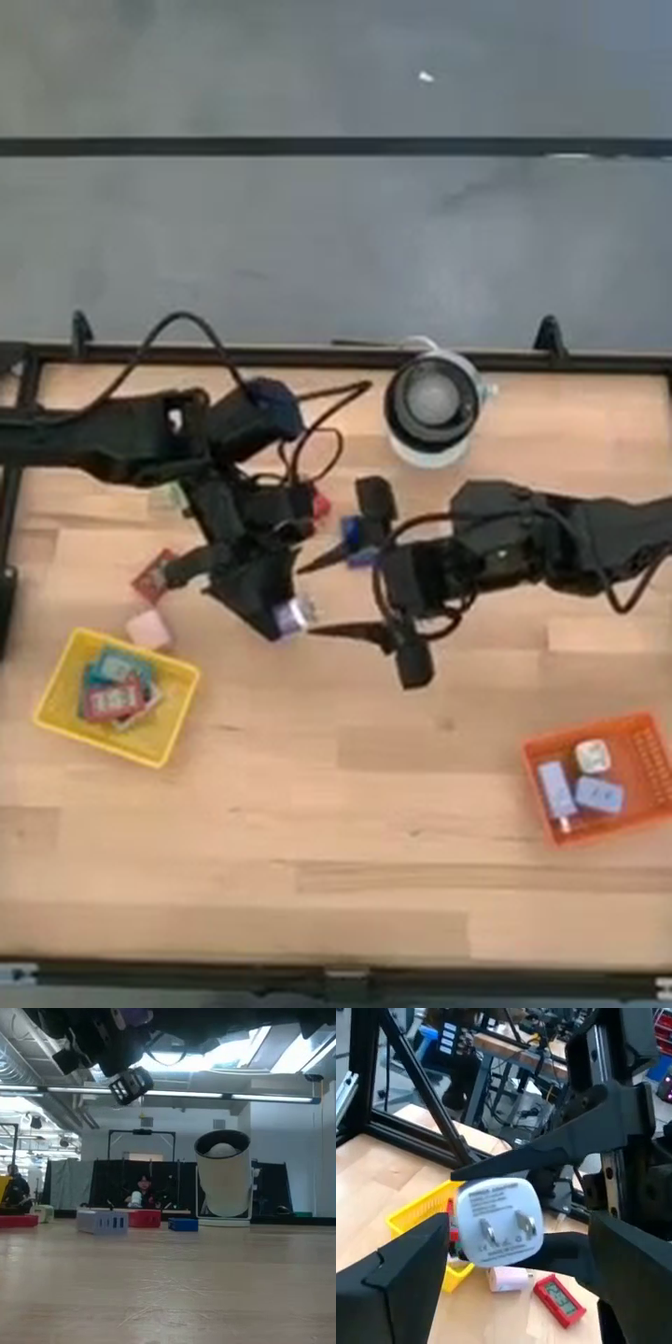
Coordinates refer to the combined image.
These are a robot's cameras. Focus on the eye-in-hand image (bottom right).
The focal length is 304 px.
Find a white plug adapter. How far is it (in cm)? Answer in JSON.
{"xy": [497, 1223], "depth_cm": 10.9}
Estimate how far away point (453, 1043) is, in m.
1.788
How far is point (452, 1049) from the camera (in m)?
1.814
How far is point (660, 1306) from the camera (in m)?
0.068
